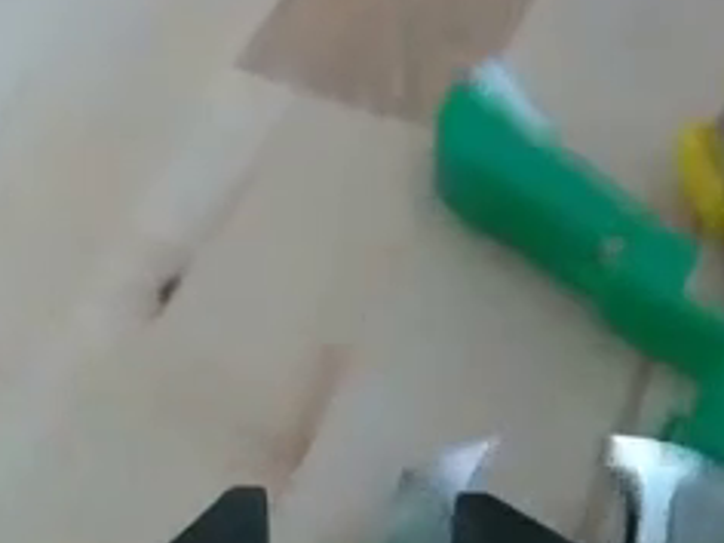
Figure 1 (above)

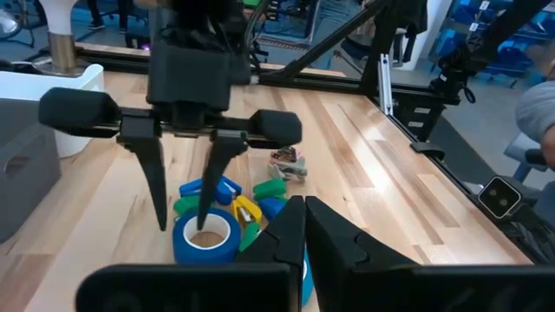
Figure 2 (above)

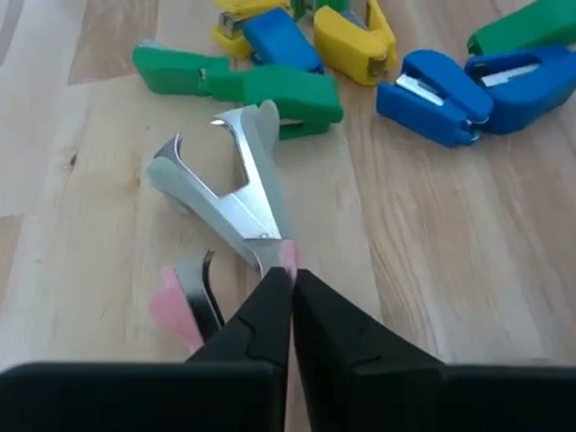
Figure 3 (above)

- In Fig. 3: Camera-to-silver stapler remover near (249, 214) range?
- roughly 130 millimeters
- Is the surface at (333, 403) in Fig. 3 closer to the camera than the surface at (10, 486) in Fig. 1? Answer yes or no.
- yes
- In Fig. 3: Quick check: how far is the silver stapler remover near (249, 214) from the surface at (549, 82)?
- roughly 115 millimeters
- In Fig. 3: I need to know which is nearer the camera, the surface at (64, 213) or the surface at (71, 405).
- the surface at (71, 405)
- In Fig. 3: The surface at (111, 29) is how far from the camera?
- roughly 208 millimeters
